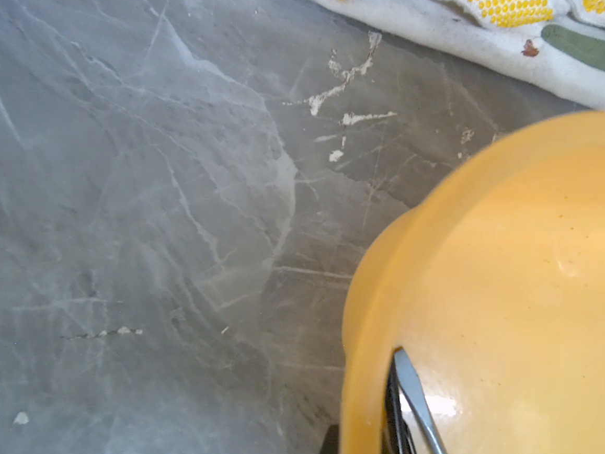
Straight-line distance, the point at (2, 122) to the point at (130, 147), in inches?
Around 1.9 in

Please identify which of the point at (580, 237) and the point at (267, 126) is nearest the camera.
The point at (580, 237)

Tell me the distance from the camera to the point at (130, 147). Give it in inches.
Around 6.4 in

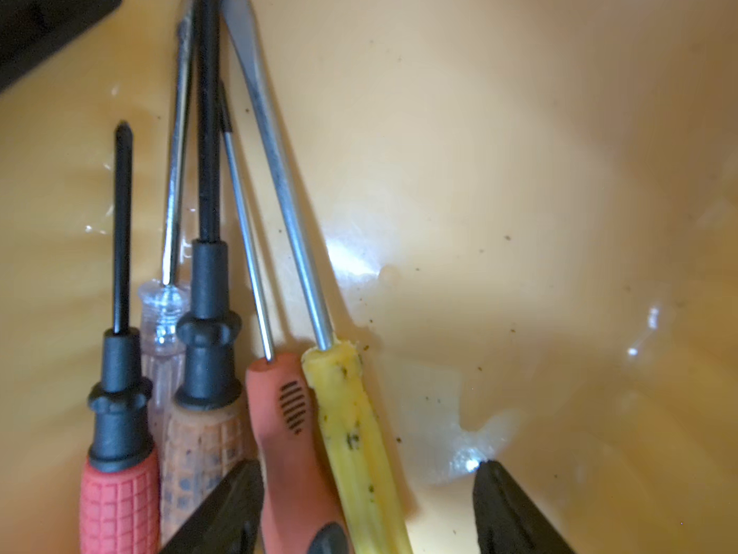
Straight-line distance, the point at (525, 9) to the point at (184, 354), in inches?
Around 4.5 in

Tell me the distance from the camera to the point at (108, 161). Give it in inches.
Around 3.4 in

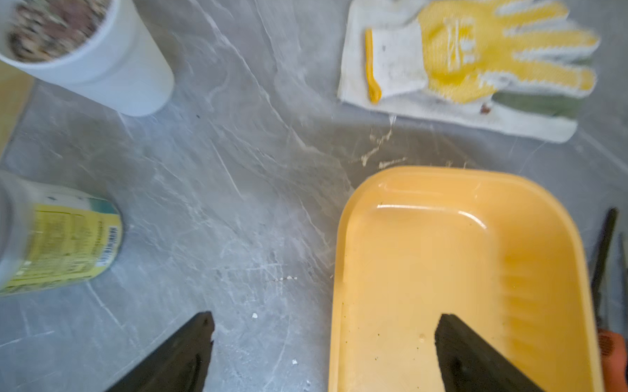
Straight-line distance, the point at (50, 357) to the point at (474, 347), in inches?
Around 12.0 in

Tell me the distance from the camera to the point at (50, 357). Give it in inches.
Around 7.9 in

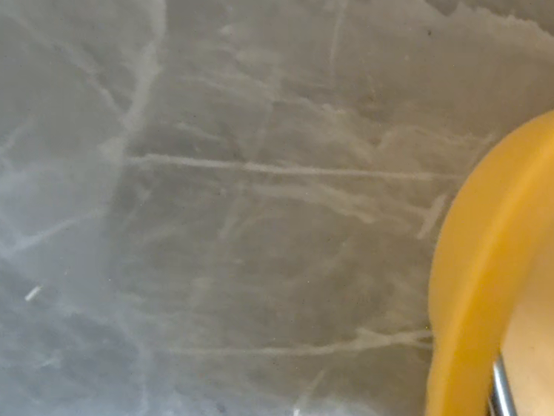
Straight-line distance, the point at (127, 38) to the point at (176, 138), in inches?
Around 0.8 in

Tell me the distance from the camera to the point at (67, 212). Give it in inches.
Around 4.4 in

